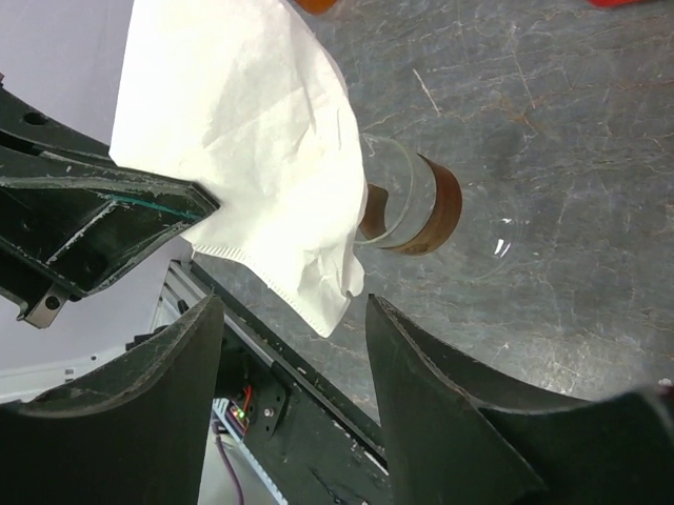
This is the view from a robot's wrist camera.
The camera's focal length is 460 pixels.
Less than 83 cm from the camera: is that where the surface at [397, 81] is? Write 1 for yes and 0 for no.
1
